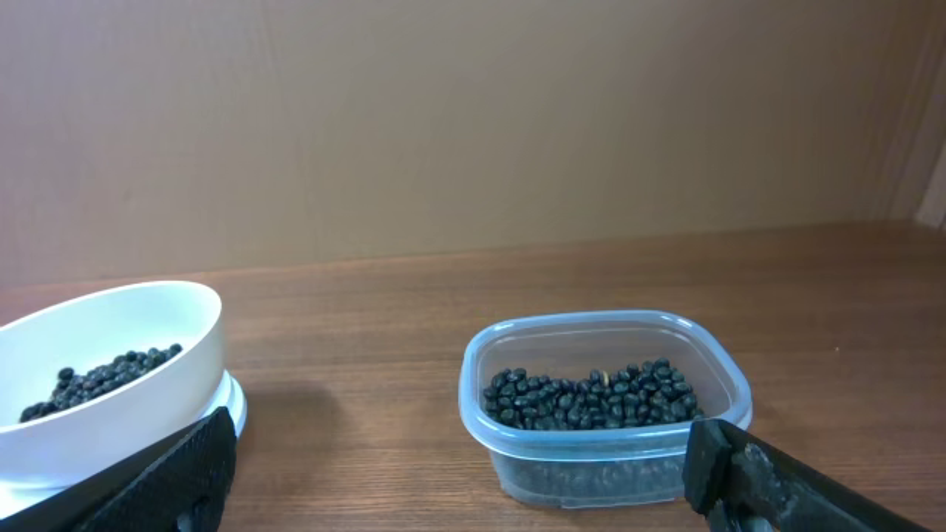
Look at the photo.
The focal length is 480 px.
Need to align with the bowl @ [61, 448]: what's my horizontal and vertical correction in centimeters?

22 left and 12 down

I'd like the distance from the camera to the bowl @ [61, 448]. Measure in centimeters. Digits only.

25

